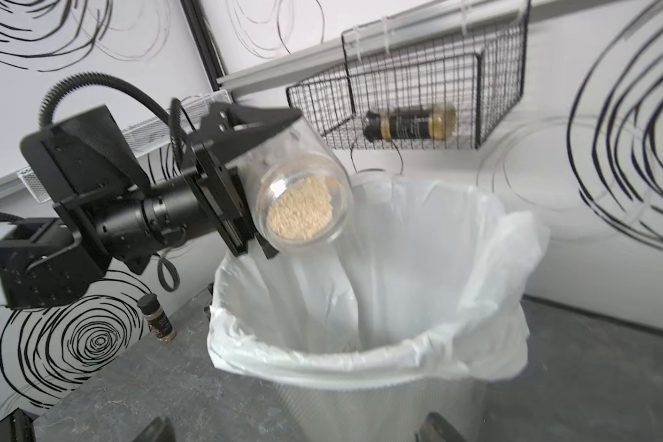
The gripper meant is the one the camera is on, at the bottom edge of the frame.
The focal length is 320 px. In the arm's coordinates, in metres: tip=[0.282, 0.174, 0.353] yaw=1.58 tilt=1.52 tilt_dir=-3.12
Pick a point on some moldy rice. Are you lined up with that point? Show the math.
Moldy rice: pixel (299, 208)
Going straight down, the gripper lands: below the picture
Offset right in the picture ≈ -0.003 m
Offset up in the picture ≈ 0.175 m
Picture right, in the arm's axes = (cos(yaw), sin(yaw)) = (cos(1.58), sin(1.58)) = (-0.009, 1.000)
Picture up, in the arm's axes = (-sin(yaw), cos(yaw)) = (-1.000, -0.009)
Move = offset right × picture right + offset up × picture up = -0.003 × (-0.009, 1.000) + 0.175 × (-1.000, -0.009) = (-0.175, -0.005) m
New position = tip + move = (0.282, 0.174) + (-0.175, -0.005) = (0.107, 0.169) m
Distance to move = √((-0.175)² + (-0.005)²) = 0.175 m
Lined up (within 0.02 m)? 0.175 ≥ 0.02, so no
